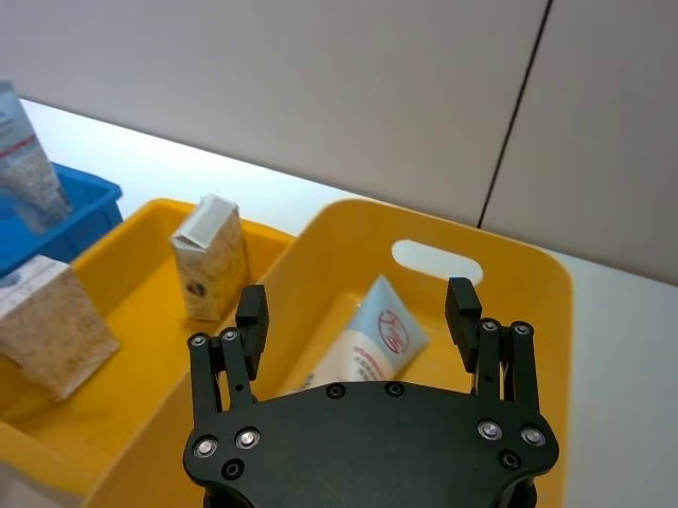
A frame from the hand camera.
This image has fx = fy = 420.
The surface at x=292, y=435 is at a depth of 10.9 centimeters.
In this image, the depth of the surface at x=334, y=106 is roughly 49.7 centimeters.
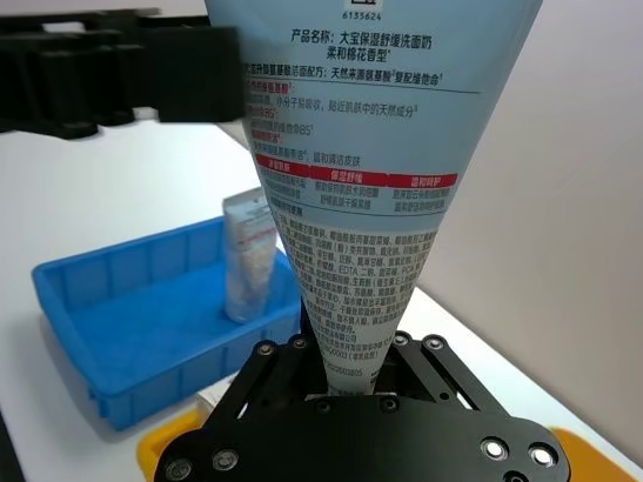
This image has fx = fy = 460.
The surface at x=243, y=22 is at a depth of 9.6 centimeters.
In this image, the depth of the surface at x=383, y=178 is roughly 10.4 centimeters.
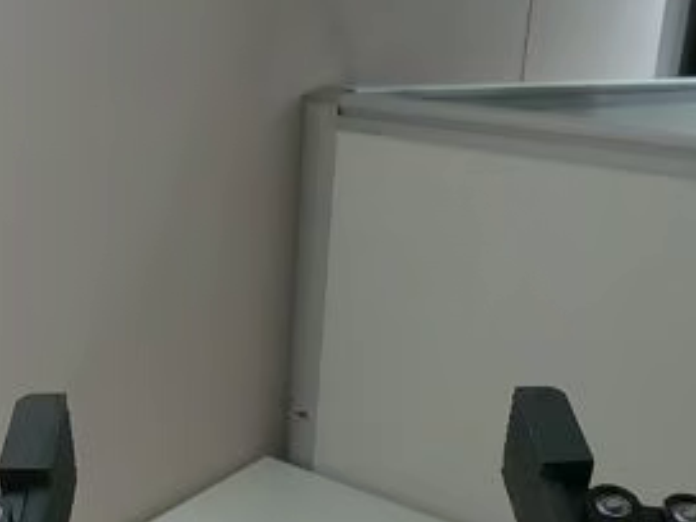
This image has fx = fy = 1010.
The surface at x=57, y=124 is at a depth of 65.7 centimeters.
In this image, the depth of the surface at x=241, y=303 is roughly 90.5 centimeters.
